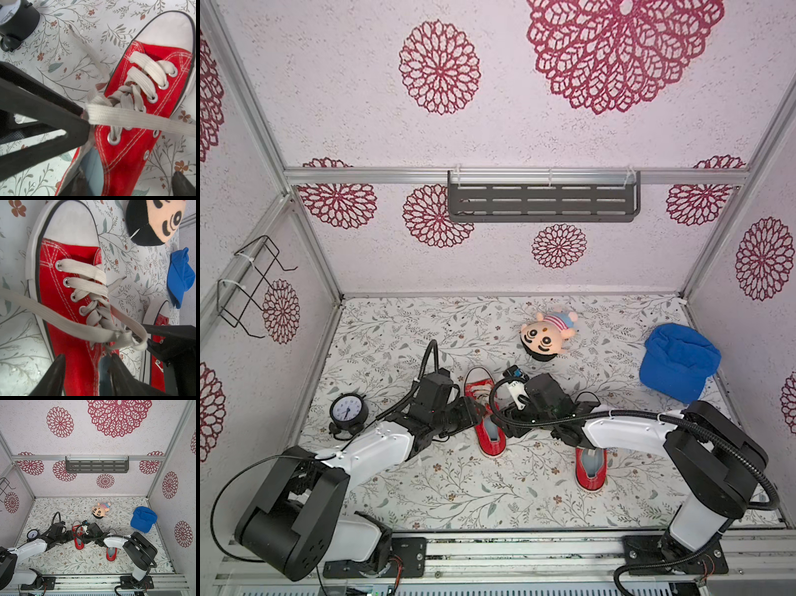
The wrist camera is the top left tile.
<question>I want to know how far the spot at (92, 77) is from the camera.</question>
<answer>221 millimeters</answer>
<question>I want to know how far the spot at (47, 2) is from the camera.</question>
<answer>368 millimeters</answer>
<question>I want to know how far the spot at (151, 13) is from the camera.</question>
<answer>208 millimeters</answer>
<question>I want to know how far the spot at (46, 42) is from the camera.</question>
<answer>313 millimeters</answer>
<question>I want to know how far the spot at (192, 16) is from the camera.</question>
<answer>171 millimeters</answer>
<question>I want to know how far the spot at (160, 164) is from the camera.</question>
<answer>135 millimeters</answer>
